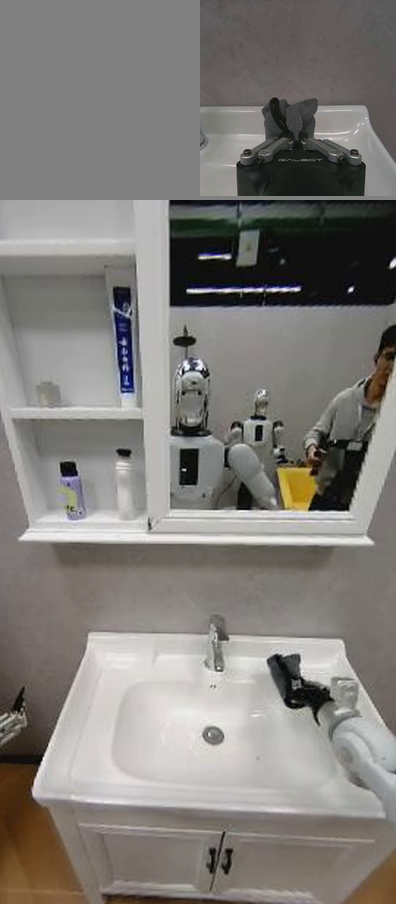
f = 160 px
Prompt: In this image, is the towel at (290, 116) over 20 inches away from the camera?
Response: No.

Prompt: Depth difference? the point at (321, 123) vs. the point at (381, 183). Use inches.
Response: 4.1 inches more distance.

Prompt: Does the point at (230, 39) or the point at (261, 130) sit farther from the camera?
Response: The point at (261, 130) is the more distant one.

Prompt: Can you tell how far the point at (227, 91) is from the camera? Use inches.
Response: Estimated at 14.6 inches.

